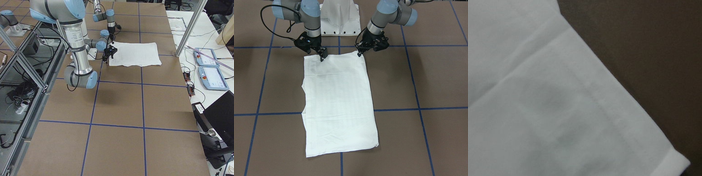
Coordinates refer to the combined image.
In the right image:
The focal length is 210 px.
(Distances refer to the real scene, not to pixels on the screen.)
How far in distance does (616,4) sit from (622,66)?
1.91 inches

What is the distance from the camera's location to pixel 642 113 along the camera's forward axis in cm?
14.4

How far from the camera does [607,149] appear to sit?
0.461 feet

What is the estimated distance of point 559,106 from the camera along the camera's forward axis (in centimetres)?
14.6

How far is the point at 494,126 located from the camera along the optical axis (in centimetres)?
14.6

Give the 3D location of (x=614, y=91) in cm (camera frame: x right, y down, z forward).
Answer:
(2.1, 0.3, 14.7)

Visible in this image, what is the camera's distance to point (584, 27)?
6.20 inches

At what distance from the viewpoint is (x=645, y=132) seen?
0.142 m

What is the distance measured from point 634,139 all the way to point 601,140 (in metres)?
0.023

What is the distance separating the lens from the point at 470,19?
0.519 feet

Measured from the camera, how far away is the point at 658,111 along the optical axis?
0.145 meters

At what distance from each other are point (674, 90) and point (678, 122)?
2.2 cm

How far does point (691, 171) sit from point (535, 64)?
13.0 cm

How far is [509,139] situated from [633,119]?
3.38 inches

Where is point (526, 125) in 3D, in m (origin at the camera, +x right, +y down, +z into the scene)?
(-0.040, 0.026, 0.145)

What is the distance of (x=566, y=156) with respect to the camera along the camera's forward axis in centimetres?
14.0

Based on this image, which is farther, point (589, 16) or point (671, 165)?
point (589, 16)

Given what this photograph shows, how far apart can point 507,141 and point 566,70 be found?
0.063 m

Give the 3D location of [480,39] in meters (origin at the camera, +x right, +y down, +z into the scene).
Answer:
(-0.076, -0.035, 0.156)
